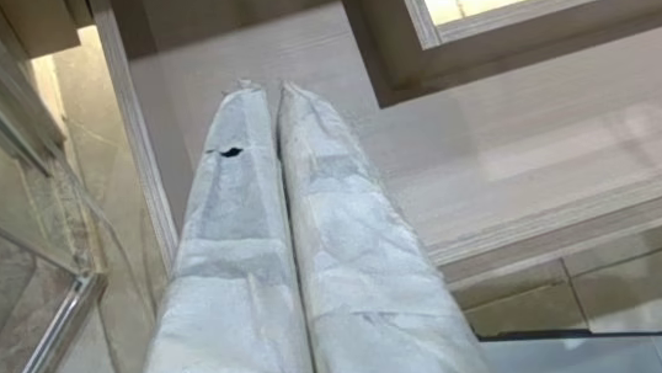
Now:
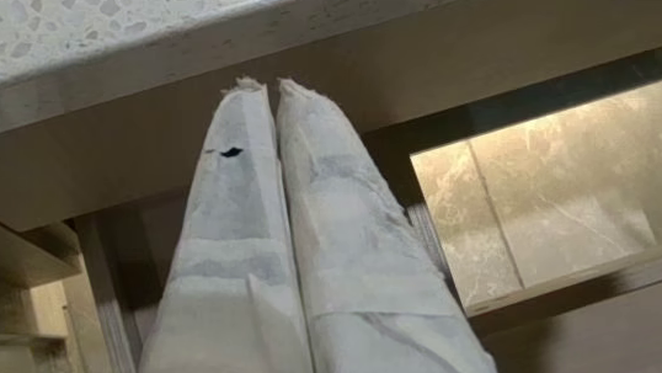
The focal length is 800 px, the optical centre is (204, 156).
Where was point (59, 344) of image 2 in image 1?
[60, 142]
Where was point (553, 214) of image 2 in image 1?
hidden
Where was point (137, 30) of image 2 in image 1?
out of view
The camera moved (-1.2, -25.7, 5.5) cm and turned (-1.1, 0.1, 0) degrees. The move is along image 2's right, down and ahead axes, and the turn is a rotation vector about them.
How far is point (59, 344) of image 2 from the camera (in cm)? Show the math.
In image 1: (60, 142)
Lens distortion: small
Corrected for the turn = (60, 142) rotated by (1.1, -0.1, 0) degrees = (58, 127)
Shift in y = 127 - 344 = -217 px
Pixels from centre = 127 - 156 = -29 px
Depth = (focal length · move down - pixels from centre · move ahead) / shift = (800 · (-25.7) - (-29) · 5.5) / (-217) = (-20560 - (-159.5)) / (-217) = -20400.5 / (-217) = 94.0 cm
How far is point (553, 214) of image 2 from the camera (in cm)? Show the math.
In image 1: hidden, so can't triangulate
Depth by eye ≈ 99.6 cm
